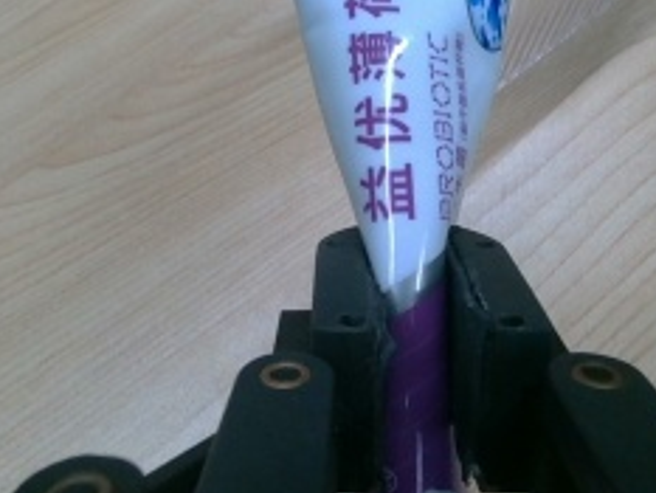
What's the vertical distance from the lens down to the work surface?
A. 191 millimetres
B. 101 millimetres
A.
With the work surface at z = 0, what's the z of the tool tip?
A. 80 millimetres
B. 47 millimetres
A.
